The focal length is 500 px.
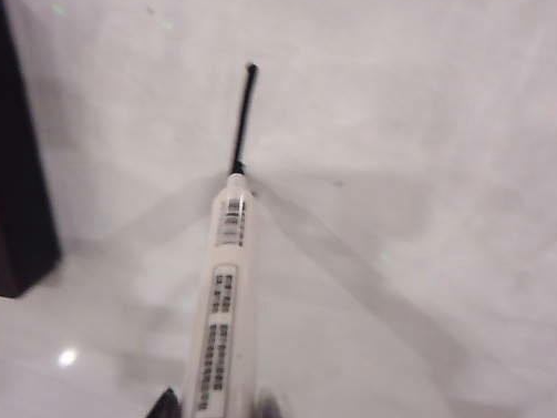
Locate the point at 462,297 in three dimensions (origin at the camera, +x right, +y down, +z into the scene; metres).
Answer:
(0.069, 0.033, 0.192)

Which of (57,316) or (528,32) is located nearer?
(528,32)

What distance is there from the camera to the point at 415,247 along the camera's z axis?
18.6 cm

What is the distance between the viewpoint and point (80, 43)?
178 mm

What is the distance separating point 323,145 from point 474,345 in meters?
0.10

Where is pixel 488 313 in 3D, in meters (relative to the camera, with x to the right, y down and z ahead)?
(0.079, 0.039, 0.192)

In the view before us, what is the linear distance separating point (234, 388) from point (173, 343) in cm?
14.9

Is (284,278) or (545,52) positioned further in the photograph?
(284,278)

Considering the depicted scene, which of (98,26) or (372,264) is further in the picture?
(372,264)

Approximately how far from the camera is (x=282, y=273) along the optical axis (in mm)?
205

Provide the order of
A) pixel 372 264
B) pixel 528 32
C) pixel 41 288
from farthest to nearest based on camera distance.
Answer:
1. pixel 41 288
2. pixel 372 264
3. pixel 528 32

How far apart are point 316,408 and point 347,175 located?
121 mm

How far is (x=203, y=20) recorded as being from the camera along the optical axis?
164 mm

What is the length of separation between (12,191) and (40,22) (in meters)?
0.06

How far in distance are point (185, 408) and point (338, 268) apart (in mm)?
112

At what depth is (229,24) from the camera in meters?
0.16

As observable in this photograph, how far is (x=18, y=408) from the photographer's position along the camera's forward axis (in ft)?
0.96

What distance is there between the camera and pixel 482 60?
152 mm

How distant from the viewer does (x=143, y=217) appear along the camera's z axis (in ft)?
0.68

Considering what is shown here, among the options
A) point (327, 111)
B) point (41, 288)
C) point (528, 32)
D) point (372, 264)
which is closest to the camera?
point (528, 32)

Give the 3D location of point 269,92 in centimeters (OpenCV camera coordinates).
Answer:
(-0.3, -3.9, 17.1)

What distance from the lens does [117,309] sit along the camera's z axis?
235mm

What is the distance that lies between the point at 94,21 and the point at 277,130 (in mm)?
73
